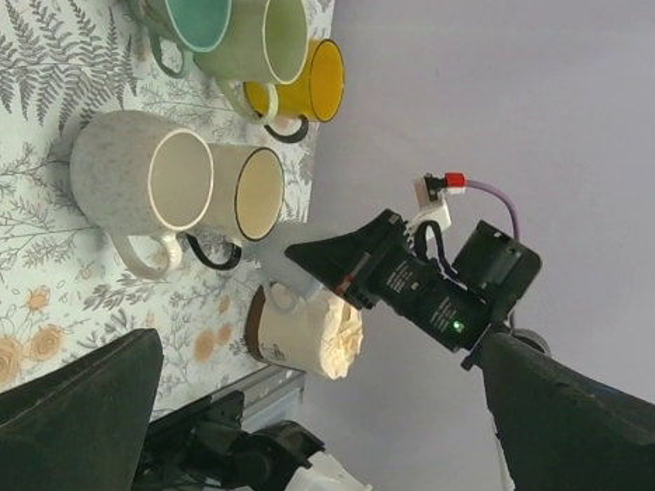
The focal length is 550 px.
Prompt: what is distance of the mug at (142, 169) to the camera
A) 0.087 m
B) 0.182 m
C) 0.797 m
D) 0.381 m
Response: D

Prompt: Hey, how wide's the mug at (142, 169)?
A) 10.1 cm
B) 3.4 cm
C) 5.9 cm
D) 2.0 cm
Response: A

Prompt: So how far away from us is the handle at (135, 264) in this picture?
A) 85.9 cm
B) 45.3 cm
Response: B

